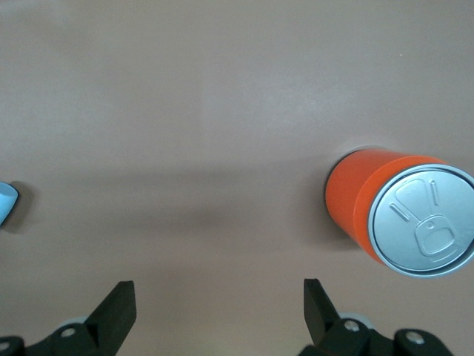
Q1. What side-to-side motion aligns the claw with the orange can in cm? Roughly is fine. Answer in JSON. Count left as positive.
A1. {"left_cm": -24}

